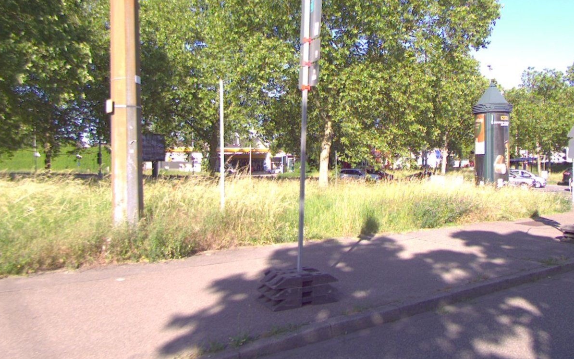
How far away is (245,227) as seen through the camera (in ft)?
28.8

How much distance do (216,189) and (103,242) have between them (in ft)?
7.83

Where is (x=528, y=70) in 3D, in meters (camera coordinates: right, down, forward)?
(31.98, -13.83, 62.59)

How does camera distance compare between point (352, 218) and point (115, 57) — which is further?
point (352, 218)

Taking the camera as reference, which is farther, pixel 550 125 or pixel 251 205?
pixel 550 125

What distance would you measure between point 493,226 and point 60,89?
580 inches

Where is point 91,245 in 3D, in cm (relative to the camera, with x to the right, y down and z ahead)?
(-282, 91, 691)

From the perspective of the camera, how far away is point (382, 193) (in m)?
11.4

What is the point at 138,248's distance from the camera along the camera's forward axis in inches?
284

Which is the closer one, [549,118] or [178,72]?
[178,72]

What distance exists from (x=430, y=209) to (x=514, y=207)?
375 cm

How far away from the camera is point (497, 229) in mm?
11081

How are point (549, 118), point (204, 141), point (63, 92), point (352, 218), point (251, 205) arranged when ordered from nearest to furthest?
1. point (251, 205)
2. point (352, 218)
3. point (63, 92)
4. point (204, 141)
5. point (549, 118)

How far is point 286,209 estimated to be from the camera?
10.5m

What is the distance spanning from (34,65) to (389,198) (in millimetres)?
14430

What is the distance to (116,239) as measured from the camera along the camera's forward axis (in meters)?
7.05

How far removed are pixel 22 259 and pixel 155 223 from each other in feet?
6.18

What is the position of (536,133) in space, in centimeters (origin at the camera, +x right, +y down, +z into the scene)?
(3454, -616, 6532)

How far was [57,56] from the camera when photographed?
53.9ft

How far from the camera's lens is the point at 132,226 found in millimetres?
7438

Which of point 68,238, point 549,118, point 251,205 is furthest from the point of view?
point 549,118

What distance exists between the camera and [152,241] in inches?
280

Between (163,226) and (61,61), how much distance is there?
37.2 ft
